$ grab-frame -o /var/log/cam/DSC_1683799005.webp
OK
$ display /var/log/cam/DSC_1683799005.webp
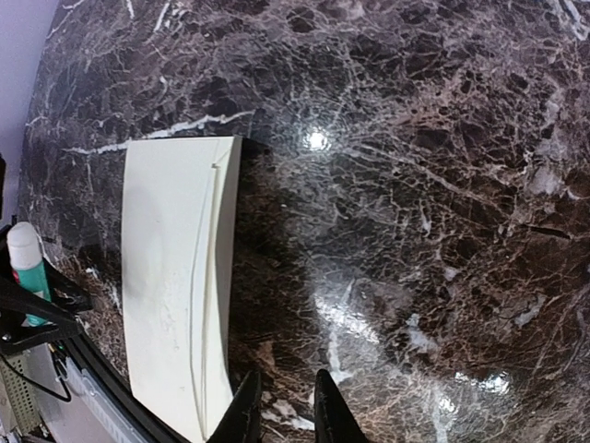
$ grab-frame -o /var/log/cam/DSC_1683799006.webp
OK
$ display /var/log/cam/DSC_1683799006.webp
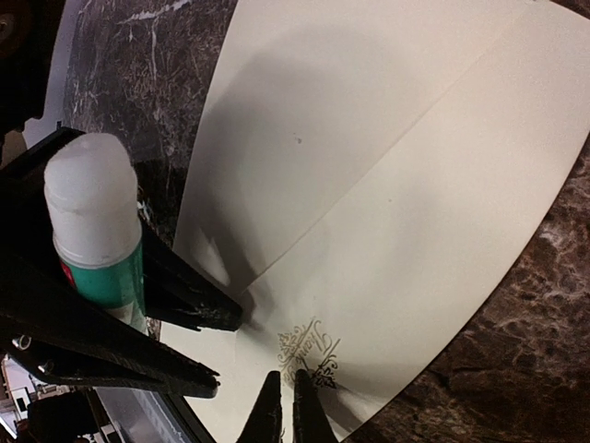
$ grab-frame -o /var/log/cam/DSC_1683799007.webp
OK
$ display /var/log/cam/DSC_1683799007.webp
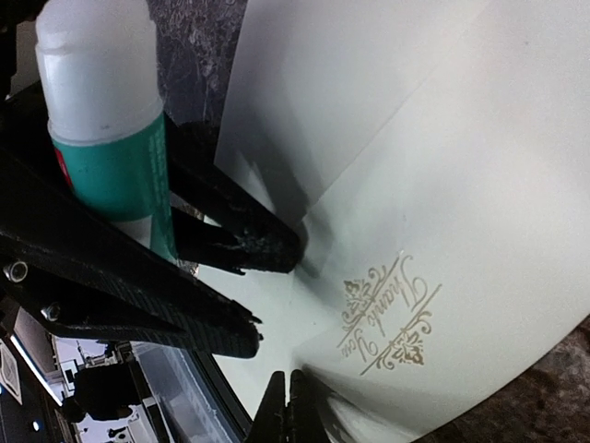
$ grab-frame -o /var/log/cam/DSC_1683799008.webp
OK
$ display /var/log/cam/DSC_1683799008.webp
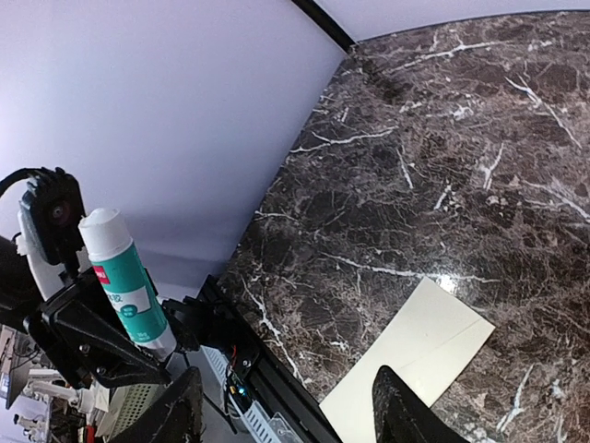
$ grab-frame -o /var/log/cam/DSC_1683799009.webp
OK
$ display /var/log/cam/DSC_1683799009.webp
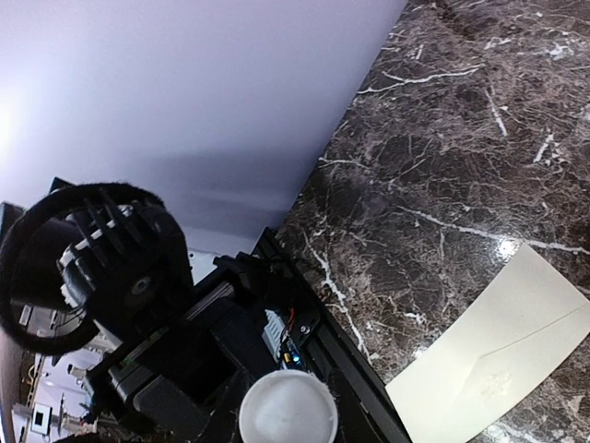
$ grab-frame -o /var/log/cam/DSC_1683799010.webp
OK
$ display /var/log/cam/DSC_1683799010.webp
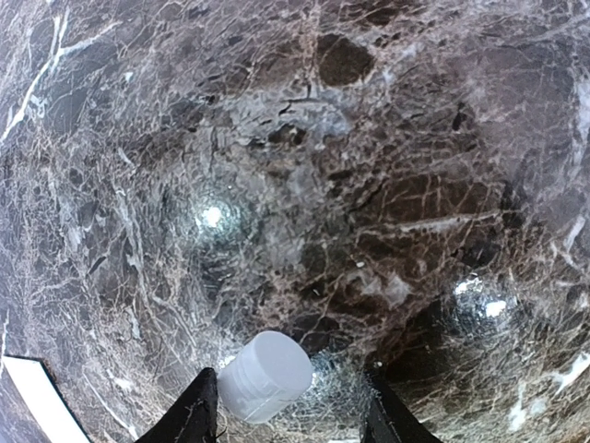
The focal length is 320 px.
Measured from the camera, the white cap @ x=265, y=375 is 0.081 m away.
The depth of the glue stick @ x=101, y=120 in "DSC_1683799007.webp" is 0.042 m.
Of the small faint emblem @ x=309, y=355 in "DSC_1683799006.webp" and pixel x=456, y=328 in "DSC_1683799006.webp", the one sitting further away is the small faint emblem @ x=309, y=355 in "DSC_1683799006.webp".
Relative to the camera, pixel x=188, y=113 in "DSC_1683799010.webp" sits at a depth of 0.097 m.
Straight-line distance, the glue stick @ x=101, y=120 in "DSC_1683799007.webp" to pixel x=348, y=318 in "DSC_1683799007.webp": 0.066 m.
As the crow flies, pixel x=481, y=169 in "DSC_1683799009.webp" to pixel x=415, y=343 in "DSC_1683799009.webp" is 0.213 m.
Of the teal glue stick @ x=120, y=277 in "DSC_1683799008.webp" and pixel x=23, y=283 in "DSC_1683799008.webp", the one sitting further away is pixel x=23, y=283 in "DSC_1683799008.webp".
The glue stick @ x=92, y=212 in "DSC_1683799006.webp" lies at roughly 0.053 m from the camera.
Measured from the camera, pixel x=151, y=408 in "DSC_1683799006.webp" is 0.225 m away.
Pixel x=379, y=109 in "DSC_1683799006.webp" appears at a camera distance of 0.067 m.
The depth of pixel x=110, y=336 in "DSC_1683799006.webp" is 0.070 m.
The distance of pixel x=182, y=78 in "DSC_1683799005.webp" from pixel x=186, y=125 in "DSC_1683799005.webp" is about 0.034 m.
